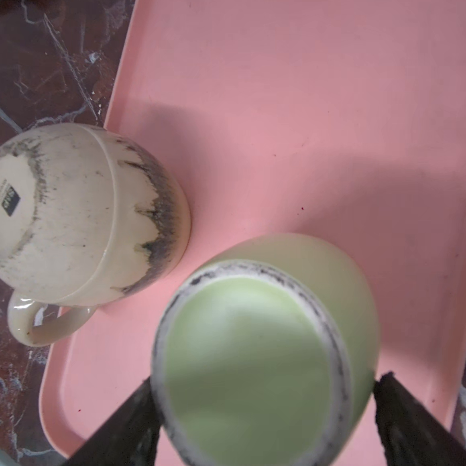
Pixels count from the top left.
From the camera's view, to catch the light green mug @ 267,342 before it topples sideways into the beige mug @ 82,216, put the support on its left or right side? left
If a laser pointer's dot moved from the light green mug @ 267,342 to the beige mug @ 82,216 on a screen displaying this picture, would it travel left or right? left
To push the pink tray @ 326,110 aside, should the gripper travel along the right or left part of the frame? right
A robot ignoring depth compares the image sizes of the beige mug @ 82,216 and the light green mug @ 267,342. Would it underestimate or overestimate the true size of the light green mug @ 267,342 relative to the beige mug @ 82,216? overestimate
